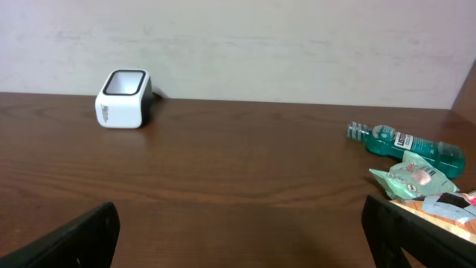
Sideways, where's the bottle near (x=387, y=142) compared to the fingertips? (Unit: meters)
Roughly 0.260 meters to the right.
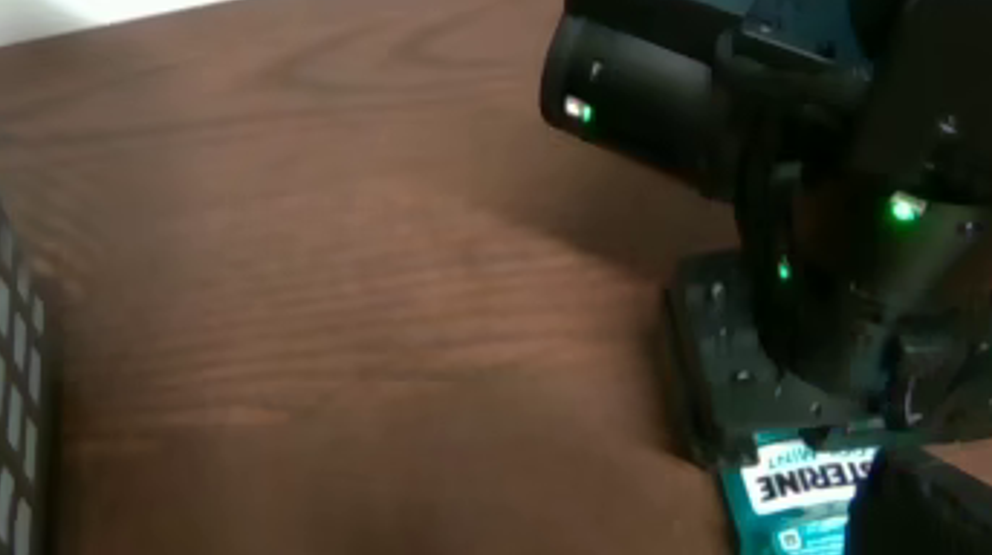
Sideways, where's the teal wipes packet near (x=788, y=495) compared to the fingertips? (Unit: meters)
Roughly 0.136 meters to the right.
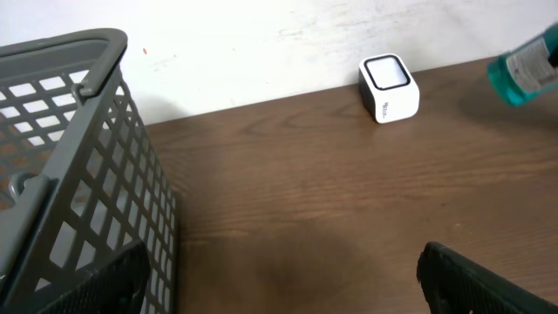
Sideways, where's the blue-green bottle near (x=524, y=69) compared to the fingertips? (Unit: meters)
Roughly 0.314 meters to the right.
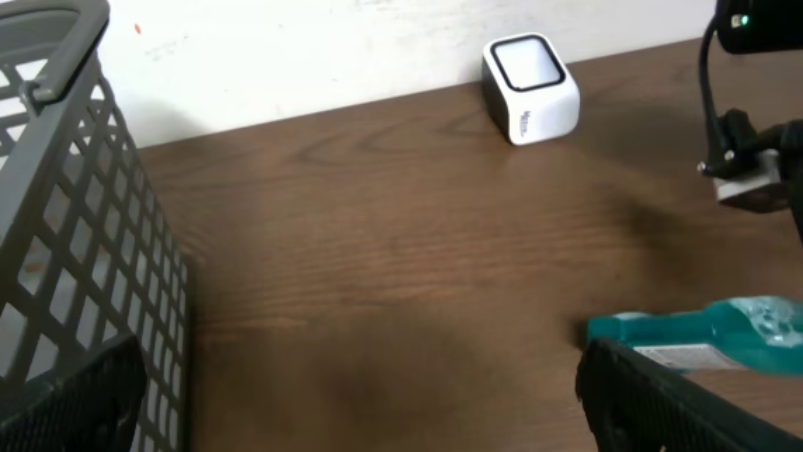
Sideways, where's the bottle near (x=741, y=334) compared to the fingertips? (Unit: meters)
Roughly 0.217 meters to the right.
